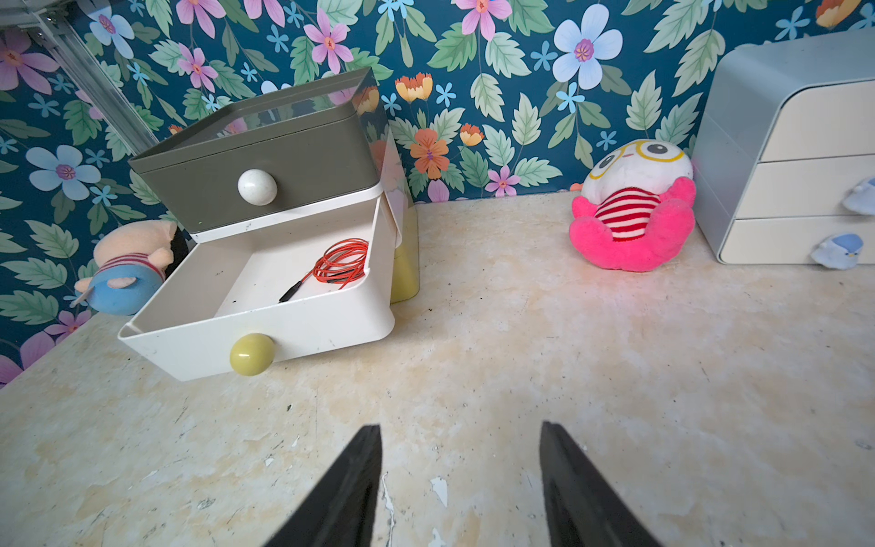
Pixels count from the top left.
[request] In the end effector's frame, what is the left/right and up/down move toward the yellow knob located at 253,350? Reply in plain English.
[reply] It's 145 mm to the left and 61 mm down.
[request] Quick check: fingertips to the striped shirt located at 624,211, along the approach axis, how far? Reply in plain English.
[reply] Around 261 mm to go.
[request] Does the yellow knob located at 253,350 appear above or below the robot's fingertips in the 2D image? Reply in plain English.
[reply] The yellow knob located at 253,350 appears above the robot's fingertips in the 2D image.
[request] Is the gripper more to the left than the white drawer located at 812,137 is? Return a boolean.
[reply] true
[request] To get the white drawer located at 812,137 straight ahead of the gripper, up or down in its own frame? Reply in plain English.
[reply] Move the gripper up.
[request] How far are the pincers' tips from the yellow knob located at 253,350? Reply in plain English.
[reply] 191 mm away.
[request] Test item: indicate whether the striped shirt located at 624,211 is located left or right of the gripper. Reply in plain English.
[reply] Confirmed: right.
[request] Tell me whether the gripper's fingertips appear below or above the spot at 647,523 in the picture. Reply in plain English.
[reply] In the picture, the gripper's fingertips are above the spot at 647,523.
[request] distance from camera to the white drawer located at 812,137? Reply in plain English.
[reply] It's roughly 246 mm from the lens.
